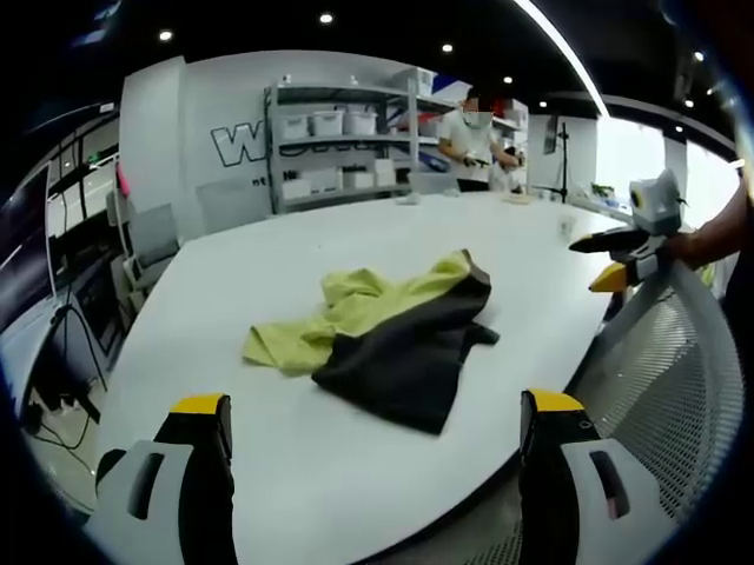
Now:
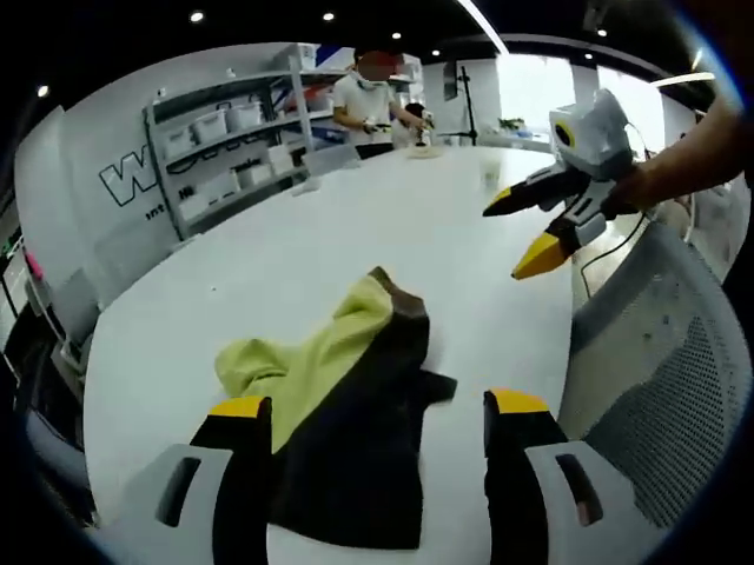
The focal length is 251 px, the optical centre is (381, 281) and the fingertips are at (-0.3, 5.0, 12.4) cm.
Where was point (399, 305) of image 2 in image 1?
[474, 271]
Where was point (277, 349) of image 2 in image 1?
[379, 278]
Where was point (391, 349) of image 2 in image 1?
[462, 295]
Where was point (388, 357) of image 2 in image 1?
[457, 299]
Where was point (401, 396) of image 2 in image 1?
[459, 325]
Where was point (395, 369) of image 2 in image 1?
[461, 307]
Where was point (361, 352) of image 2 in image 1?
[439, 293]
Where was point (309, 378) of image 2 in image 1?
[396, 300]
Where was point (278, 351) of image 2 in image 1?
[379, 280]
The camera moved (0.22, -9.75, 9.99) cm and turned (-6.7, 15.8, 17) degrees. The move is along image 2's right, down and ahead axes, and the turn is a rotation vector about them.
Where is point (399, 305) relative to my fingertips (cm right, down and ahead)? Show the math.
Match in image 1: (474, 271)
Lens distortion: small
Without the rotation = (474, 271) rotated by (6.7, -15.8, -17) degrees = (392, 227)
Shift in y = 227 - 305 = -78 px
Pixels from centre = 227 - 281 = -54 px
Depth = (focal length * move down - pixels from centre * move ahead) / shift = (251 * (-9.75) - (-54) * 9.99) / (-78) = (-2447.25 - (-539.46)) / (-78) = -1907.79 / (-78) = 24.5 cm
Right of the camera = (x - centre x) * depth / focal length = (399 - 381) * 24.5 / 251 = 1.8 cm
Down from the camera = (y - centre y) * depth / focal length = (305 - 281) * 24.5 / 251 = 2.3 cm
From the fingertips = (right, down, depth) - fingertips = (1.8, 2.3, 24.5) - (-0.3, 5.0, 12.4) = (2.1, -2.7, 12.1) cm
Between the fingers? no
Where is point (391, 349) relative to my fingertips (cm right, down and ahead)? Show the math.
Match in image 1: (462, 295)
Lens distortion: small
Without the rotation = (462, 295) rotated by (6.7, -15.8, -17) degrees = (387, 253)
Shift in y = 253 - 349 = -96 px
Pixels from centre = 253 - 281 = -28 px
Depth = (focal length * move down - pixels from centre * move ahead) / shift = (251 * (-9.75) - (-28) * 9.99) / (-96) = (-2447.25 - (-279.72)) / (-96) = -2167.53 / (-96) = 22.6 cm
Right of the camera = (x - centre x) * depth / focal length = (391 - 381) * 22.6 / 251 = 0.9 cm
Down from the camera = (y - centre y) * depth / focal length = (349 - 281) * 22.6 / 251 = 6.1 cm
From the fingertips = (right, down, depth) - fingertips = (0.9, 6.1, 22.6) - (-0.3, 5.0, 12.4) = (1.2, 1.1, 10.2) cm
Between the fingers? no
